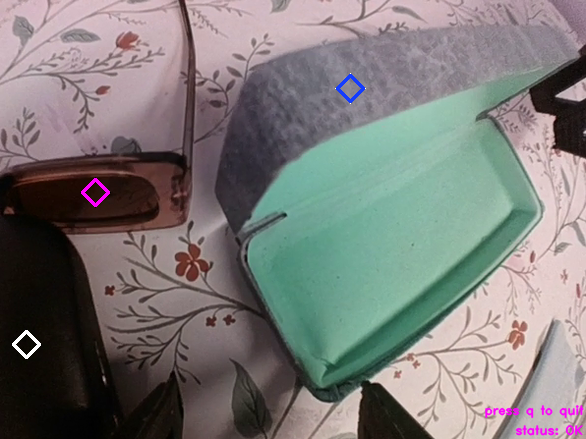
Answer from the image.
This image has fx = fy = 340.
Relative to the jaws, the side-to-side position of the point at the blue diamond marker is 1.2 centimeters to the right.
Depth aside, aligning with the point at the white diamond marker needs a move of 6.7 centimeters to the left and 2.8 centimeters up.
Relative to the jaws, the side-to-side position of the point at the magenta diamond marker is 5.0 centimeters to the left.
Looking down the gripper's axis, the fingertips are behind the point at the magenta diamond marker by 2.0 centimeters.
